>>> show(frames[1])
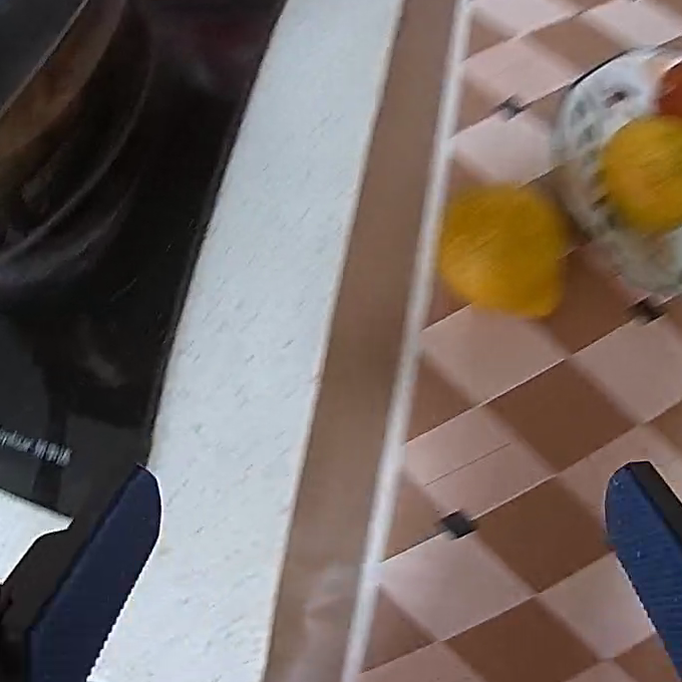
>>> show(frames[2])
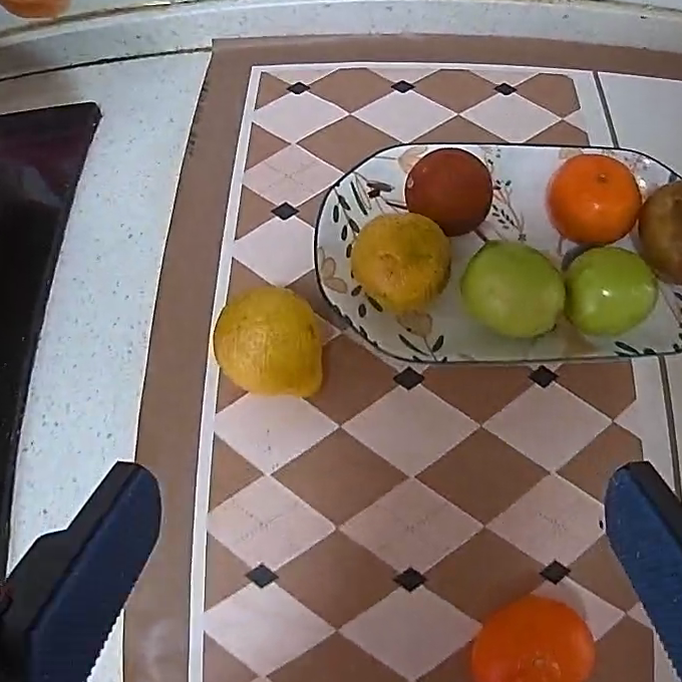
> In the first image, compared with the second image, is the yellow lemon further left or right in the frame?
right
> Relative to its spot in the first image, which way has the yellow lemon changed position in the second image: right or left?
left
